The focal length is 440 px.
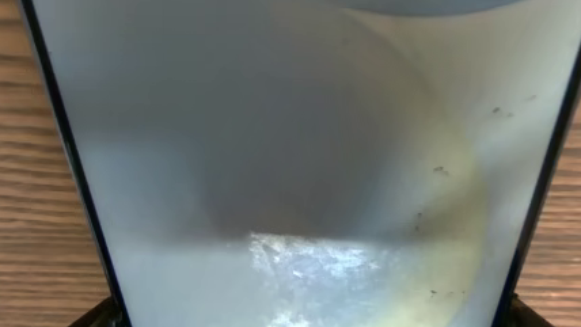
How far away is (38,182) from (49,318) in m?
0.052

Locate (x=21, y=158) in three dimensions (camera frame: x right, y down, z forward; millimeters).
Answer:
(-62, -1, 102)

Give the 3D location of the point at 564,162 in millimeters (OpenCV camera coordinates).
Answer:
(58, 0, 93)

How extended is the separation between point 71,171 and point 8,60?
2.7cm

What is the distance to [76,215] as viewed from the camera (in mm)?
110

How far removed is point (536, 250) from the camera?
107 mm

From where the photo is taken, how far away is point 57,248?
11.7 centimetres

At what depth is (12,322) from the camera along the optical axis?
135mm

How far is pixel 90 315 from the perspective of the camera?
82 mm

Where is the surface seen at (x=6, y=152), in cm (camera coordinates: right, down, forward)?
(-6.6, -0.2, 10.1)

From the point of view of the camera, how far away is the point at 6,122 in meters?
0.097

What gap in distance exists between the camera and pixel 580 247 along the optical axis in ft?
0.346

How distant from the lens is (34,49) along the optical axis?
0.087 metres

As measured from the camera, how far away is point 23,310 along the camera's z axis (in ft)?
0.431
